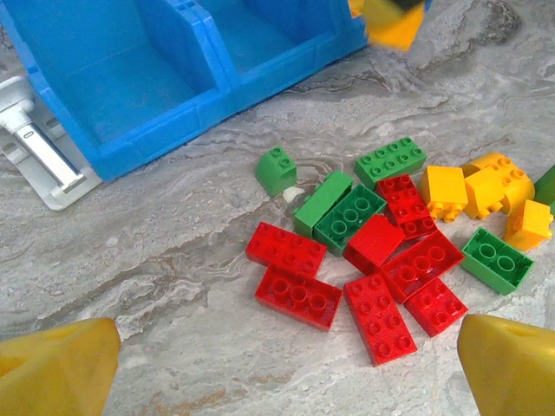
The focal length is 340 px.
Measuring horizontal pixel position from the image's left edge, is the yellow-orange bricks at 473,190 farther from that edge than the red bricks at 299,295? yes
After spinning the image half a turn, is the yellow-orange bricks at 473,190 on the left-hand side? yes
